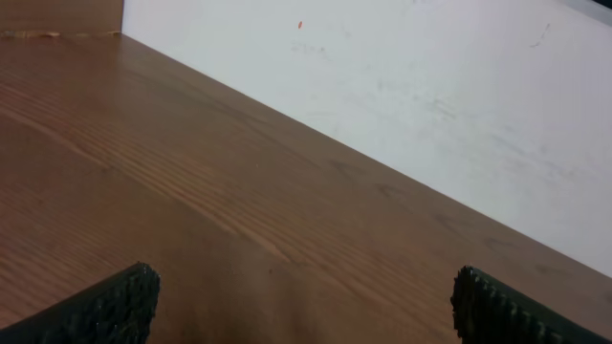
Q1. I'd like to know the distance between the surface at (583, 308) and the surface at (416, 257). Round it.
A1. 12 inches.

Q2. The surface at (538, 74) — depth? Round it.
A2. 19 inches.

Q3. Determine whether the surface at (416, 257) is positioned at a distance of less than 30 inches from the camera. Yes or no?
A3. Yes.

Q4. Which sits in front relative to the camera, the surface at (469, 135) or the surface at (212, 202)?
A4. The surface at (212, 202).

Q5. Guess how far the surface at (168, 84) is from the lens. Round it.
A5. 21 inches.

Q6. Distance of the surface at (93, 48) from the lens? Round it.
A6. 21 inches.

